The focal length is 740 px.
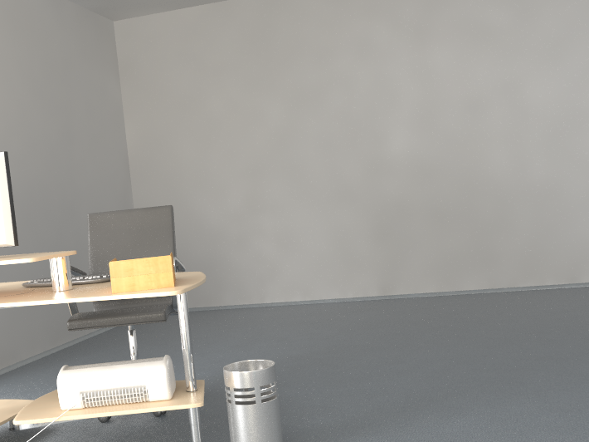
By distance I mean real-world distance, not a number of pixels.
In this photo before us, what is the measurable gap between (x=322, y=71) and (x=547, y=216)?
2.42 m

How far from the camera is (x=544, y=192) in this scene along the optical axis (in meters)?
6.61

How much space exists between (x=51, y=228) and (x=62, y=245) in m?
0.21

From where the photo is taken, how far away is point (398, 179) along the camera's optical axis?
688cm

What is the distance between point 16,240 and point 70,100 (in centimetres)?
381

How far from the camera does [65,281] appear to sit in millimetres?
2919

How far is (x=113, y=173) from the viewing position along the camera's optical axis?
7.08 metres

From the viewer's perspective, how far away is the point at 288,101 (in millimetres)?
7061

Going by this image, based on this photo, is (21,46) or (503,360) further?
(21,46)

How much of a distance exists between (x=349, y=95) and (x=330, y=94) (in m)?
0.18

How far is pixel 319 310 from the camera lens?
6616 mm

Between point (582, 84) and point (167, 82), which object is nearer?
point (582, 84)

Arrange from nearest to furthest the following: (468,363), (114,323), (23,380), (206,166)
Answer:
1. (114,323)
2. (468,363)
3. (23,380)
4. (206,166)

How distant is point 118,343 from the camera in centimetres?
585

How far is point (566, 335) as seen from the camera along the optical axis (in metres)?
4.66

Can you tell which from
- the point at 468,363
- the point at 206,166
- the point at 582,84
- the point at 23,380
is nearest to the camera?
the point at 468,363

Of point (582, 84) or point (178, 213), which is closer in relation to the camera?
point (582, 84)

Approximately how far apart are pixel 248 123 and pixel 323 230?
1273mm

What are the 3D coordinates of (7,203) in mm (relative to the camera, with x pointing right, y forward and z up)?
(-1128, 2838, 71)

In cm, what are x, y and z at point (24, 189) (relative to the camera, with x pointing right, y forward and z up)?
(-208, 556, 25)

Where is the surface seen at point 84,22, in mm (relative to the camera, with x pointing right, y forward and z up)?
(-1958, 6790, 1850)

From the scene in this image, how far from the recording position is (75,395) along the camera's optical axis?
2.77 metres

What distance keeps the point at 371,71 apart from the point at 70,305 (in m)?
4.11
